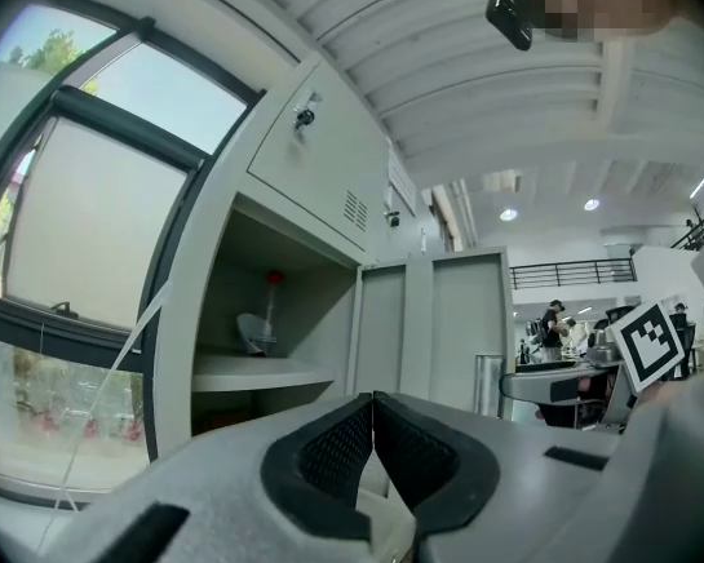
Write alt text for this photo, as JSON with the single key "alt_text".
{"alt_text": "Fisheye view over a gripper's dark jaws towards an open grey cabinet beside a window, with people in the background."}
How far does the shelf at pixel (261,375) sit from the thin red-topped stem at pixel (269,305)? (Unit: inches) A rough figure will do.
12
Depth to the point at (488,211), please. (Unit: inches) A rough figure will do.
185
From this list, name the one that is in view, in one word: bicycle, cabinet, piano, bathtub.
Cabinet
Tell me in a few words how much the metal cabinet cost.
Can't tell from the photo.
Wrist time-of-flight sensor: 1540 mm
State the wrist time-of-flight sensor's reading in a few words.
1540 mm
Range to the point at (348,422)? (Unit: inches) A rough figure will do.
3
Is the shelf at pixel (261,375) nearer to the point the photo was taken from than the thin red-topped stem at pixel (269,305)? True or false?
True.
